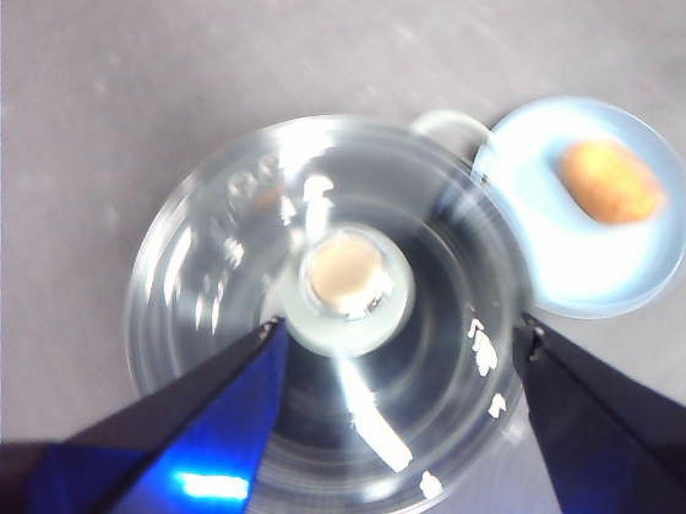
What is the longest dimension of the potato?
1. 4.6 centimetres
2. 8.9 centimetres

2

teleop here, will the potato fit between the pads at 9.8 centimetres open?
1. Yes
2. No

1

From the camera, how far is the lid?
1. 61.1 centimetres
2. 12.8 centimetres
3. 28.0 centimetres

3

I'm wondering how far the potato seen at [609, 181] is from the knob seen at [343, 274].
1. 13.3 centimetres
2. 28.4 centimetres
3. 60.7 centimetres

2

Out of the potato and the knob, which is closer in?
1. the knob
2. the potato

1

